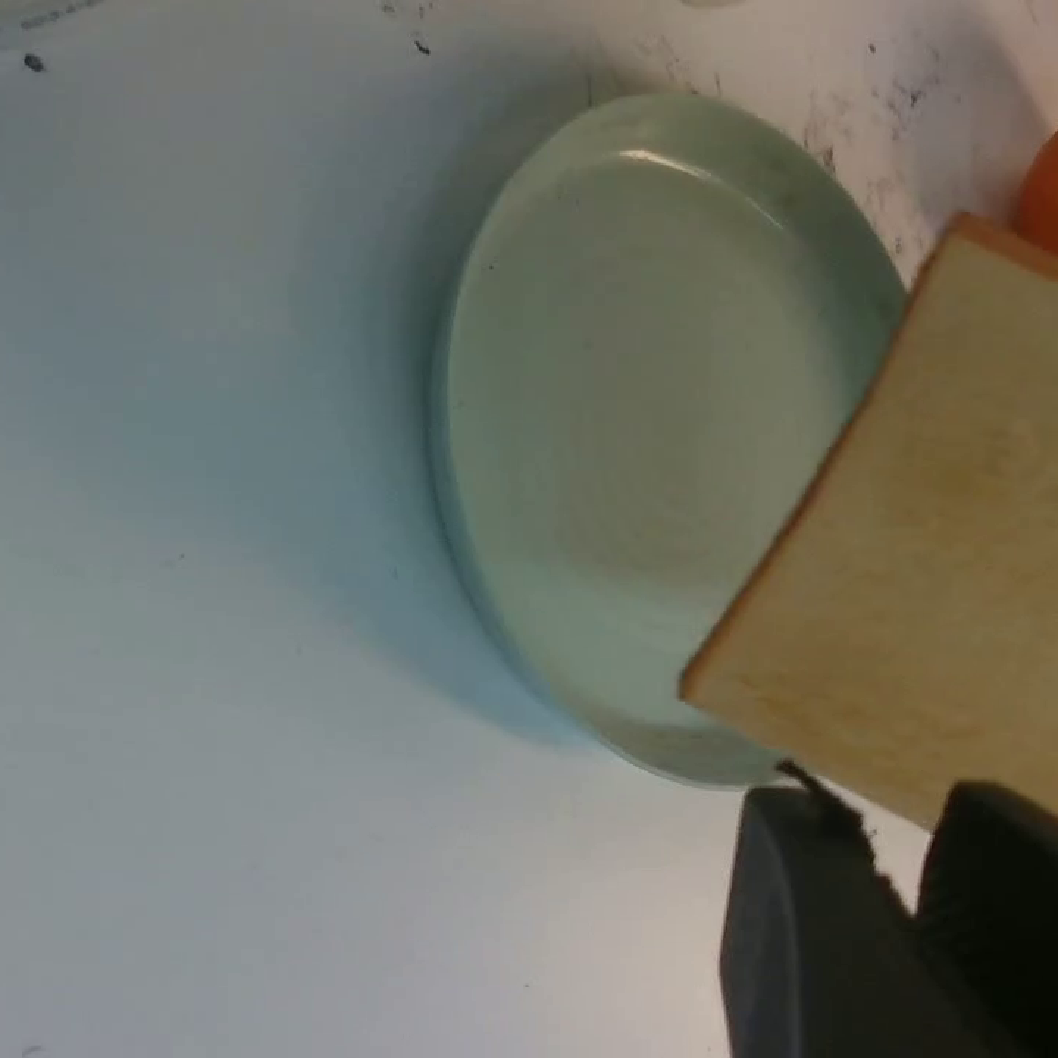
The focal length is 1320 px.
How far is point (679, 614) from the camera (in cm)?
35.8
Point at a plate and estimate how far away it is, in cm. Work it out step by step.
Pixel: (682, 299)
Edge pixels: (564, 708), (733, 108)
Apparent size = √((733 − 564)² + (708 − 108)²) = 623 px
True size ≈ 17.2 cm
Depth = focal length × true size ÷ apparent size = 1320 × 17.2 ÷ 623 = 36.4 cm
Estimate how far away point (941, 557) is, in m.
0.253
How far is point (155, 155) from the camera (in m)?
0.292
